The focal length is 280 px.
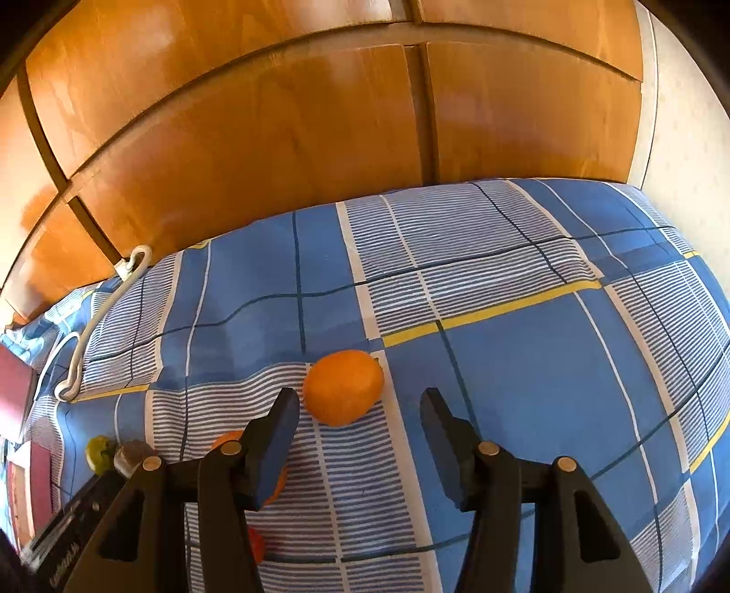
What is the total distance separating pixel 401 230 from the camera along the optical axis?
20.4 centimetres

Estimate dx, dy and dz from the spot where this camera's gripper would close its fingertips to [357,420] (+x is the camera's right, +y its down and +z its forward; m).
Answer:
(-0.002, 0.013, 0.001)

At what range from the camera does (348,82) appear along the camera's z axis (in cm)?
17.5

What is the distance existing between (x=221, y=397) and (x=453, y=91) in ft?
1.016

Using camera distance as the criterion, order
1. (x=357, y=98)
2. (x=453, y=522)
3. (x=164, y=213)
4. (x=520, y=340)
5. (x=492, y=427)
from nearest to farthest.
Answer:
1. (x=453, y=522)
2. (x=492, y=427)
3. (x=520, y=340)
4. (x=357, y=98)
5. (x=164, y=213)

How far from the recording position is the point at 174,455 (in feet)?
0.433

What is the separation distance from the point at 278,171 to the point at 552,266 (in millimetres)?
243

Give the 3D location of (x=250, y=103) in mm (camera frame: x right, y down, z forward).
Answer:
(-92, -182, 173)

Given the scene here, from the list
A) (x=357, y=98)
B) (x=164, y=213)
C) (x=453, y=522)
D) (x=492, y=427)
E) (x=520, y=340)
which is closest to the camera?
(x=453, y=522)

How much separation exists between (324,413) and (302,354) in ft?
0.151

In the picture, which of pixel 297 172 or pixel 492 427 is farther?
pixel 297 172

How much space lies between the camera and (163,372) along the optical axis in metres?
0.169

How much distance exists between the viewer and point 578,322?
0.432 ft

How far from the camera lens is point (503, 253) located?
174mm

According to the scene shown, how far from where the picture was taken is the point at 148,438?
0.456ft

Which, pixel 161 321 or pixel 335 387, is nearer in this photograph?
pixel 335 387

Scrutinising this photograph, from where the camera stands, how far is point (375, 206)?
0.223 meters

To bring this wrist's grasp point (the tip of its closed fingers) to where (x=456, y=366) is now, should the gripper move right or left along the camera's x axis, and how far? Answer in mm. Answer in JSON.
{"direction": "right", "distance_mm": 49}

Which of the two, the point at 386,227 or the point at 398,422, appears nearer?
the point at 398,422

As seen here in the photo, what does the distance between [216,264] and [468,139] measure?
270mm

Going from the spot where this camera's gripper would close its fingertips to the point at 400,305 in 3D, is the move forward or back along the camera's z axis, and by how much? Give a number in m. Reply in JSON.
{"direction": "forward", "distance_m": 0.037}

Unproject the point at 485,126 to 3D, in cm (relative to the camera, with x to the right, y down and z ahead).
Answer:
(12.8, -19.3, 21.3)

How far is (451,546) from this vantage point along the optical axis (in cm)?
8.5

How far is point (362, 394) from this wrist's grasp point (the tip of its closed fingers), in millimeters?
12

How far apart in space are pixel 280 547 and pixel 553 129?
1.418 feet

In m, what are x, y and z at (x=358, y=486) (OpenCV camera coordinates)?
(0.000, 0.076, 0.110)

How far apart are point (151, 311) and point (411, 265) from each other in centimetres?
23.1
